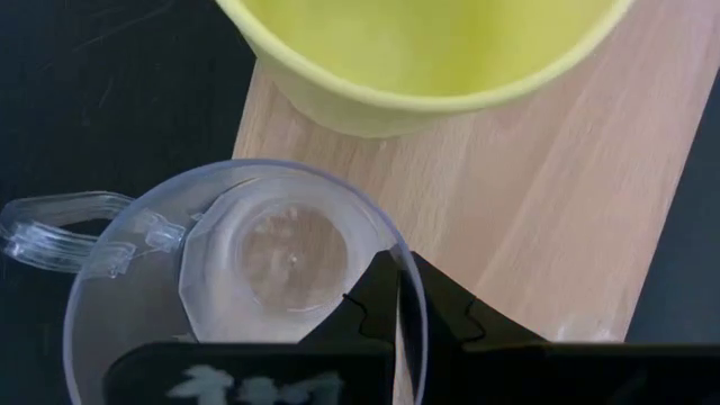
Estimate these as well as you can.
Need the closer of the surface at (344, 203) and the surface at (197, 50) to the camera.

Looks like the surface at (344, 203).

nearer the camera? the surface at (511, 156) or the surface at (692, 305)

The surface at (511, 156) is closer.

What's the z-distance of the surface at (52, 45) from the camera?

That's 169 millimeters.

